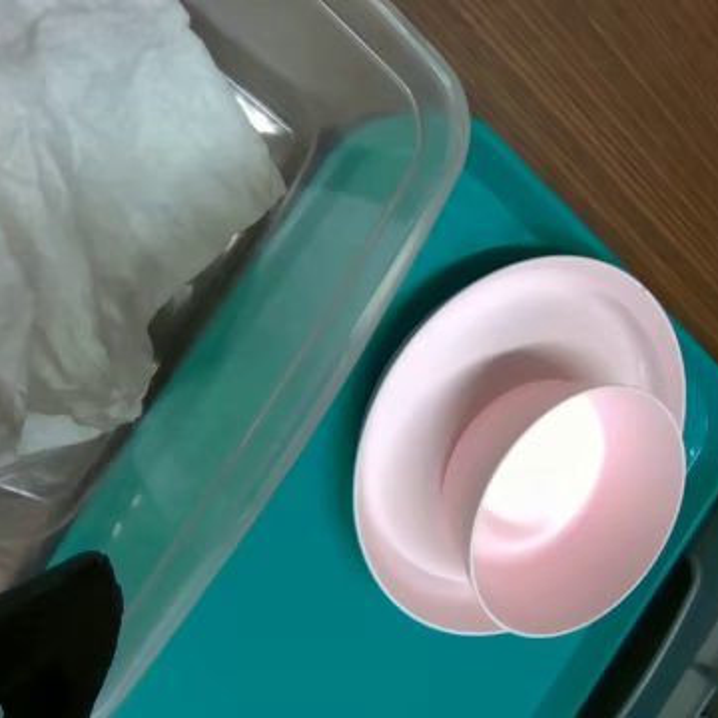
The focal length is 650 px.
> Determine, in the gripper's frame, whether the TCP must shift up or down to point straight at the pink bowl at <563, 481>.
down
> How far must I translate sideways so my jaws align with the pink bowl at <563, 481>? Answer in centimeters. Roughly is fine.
right: 7 centimeters
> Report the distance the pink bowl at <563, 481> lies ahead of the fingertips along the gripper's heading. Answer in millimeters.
206 millimeters
